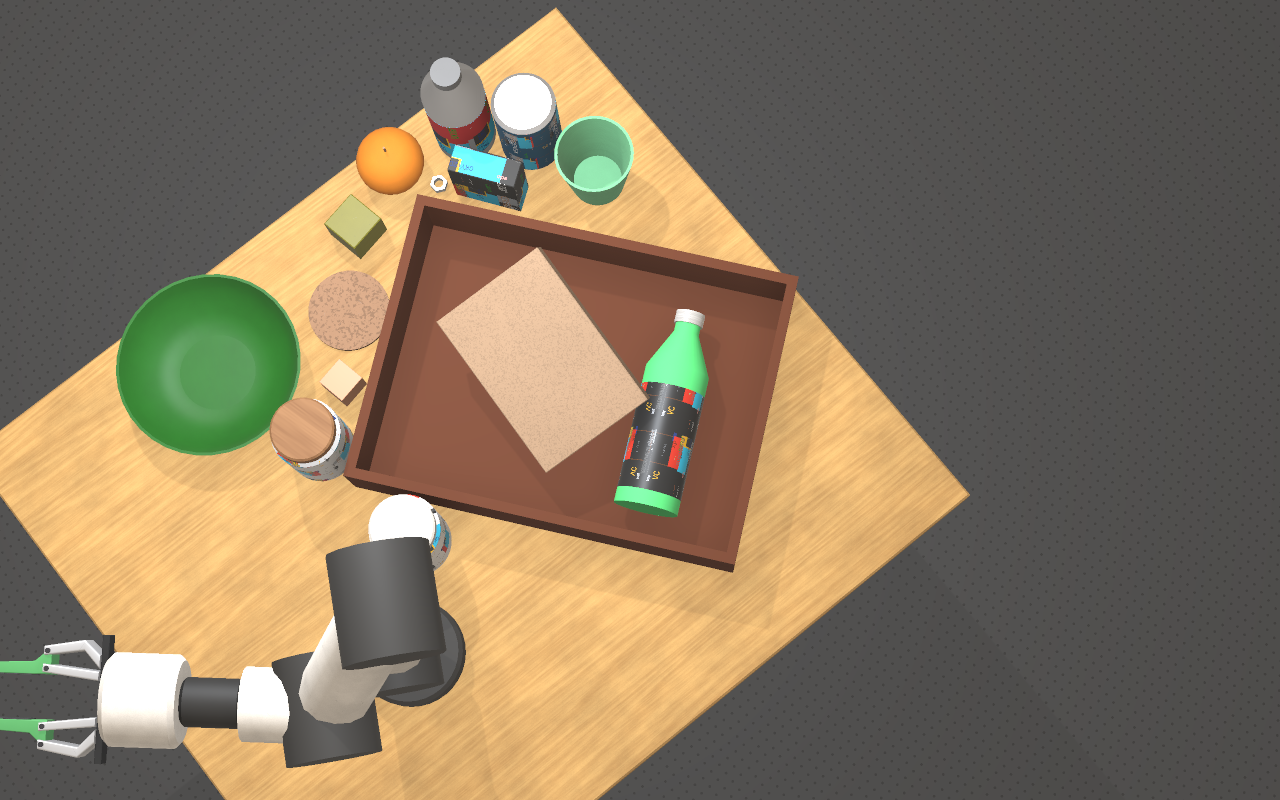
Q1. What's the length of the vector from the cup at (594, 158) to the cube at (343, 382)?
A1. The vector from the cup at (594, 158) to the cube at (343, 382) has a length of 0.36m.

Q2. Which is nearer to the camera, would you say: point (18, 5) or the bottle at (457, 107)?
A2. Looking at point (18, 5) and the bottle at (457, 107), the camera sits closer to the bottle at (457, 107).

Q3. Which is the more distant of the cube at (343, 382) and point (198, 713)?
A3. Out of the cube at (343, 382) and point (198, 713), the one further from the camera is the cube at (343, 382).

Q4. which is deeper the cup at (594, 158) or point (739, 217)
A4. Of the cup at (594, 158) and point (739, 217), the one with the larger depth is point (739, 217).

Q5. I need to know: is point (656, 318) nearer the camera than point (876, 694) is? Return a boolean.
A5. True

